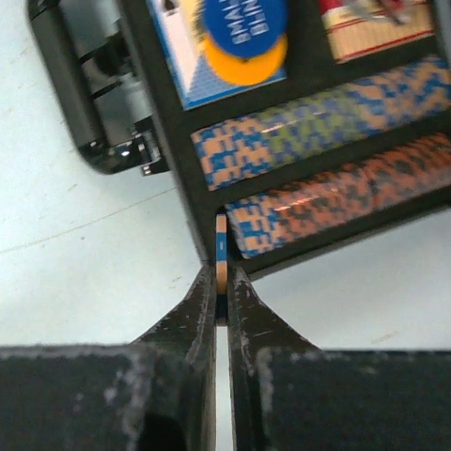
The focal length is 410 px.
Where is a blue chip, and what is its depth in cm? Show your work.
Location: (244, 23)
Edge pixels: (207, 29), (285, 29)
Apparent span = 285 - 207 = 78 px
Physical span ~ 4.7 cm
Depth = focal length * physical span / apparent span = 410 * 4.7 / 78 = 24.7 cm
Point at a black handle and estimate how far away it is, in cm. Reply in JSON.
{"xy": [111, 159], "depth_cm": 27.4}
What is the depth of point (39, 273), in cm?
30.6
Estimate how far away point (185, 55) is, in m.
0.241
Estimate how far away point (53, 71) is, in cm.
27.0
